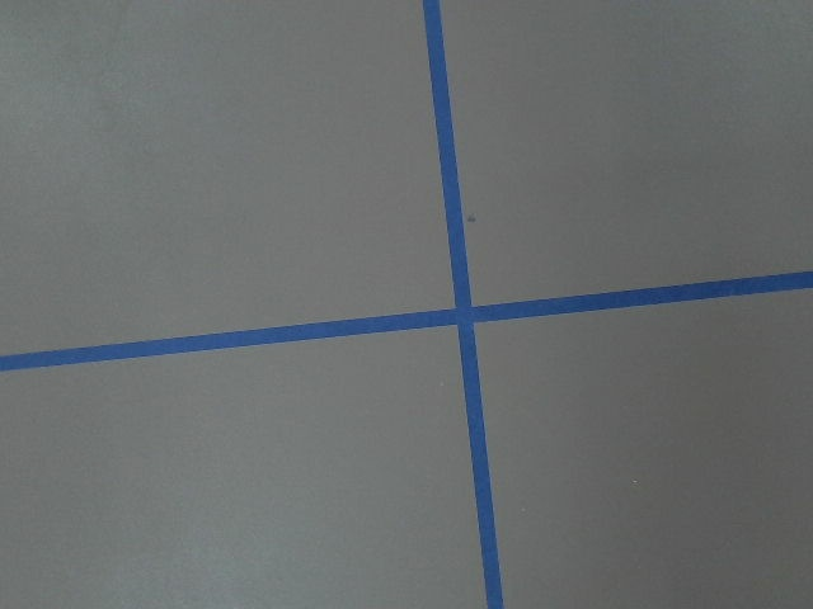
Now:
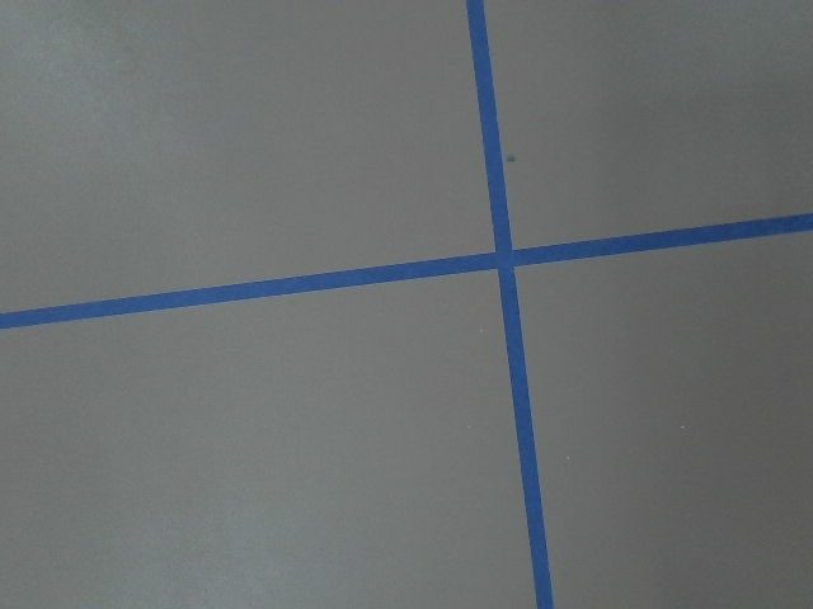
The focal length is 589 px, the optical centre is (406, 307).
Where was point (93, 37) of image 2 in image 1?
[75, 96]
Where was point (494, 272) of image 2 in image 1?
[454, 327]
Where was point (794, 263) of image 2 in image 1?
[743, 324]
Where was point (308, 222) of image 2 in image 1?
[276, 276]
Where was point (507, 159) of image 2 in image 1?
[467, 219]
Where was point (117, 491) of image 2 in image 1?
[91, 530]
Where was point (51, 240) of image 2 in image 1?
[32, 288]
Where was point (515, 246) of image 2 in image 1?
[474, 303]
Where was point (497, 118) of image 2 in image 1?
[458, 180]
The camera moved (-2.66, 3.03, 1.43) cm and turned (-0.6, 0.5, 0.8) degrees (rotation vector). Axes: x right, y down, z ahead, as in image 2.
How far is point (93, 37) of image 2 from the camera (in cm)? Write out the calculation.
In image 1: (75, 96)
Lens distortion: small
Without the rotation = (75, 96) rotated by (0.6, -0.5, -0.8) degrees = (64, 93)
Parallax in y = 93 - 37 = 56 px
Pixels from centre = 93 - 307 = -214 px
Depth = (focal length * move down - pixels from centre * move ahead) / parallax = (589 * 3.03 - (-214) * 1.43) / 56 = (1784.67 - (-306.02)) / 56 = 2090.69 / 56 = 37.3 cm
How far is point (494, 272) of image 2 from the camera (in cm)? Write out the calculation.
In image 1: (454, 327)
Lens distortion: small
Without the rotation = (454, 327) rotated by (0.6, -0.5, -0.8) degrees = (449, 320)
Parallax in y = 320 - 272 = 48 px
Pixels from centre = 320 - 307 = 13 px
Depth = (focal length * move down - pixels from centre * move ahead) / parallax = (589 * 3.03 - 13 * 1.43) / 48 = (1784.67 - 18.59) / 48 = 1766.08 / 48 = 36.8 cm
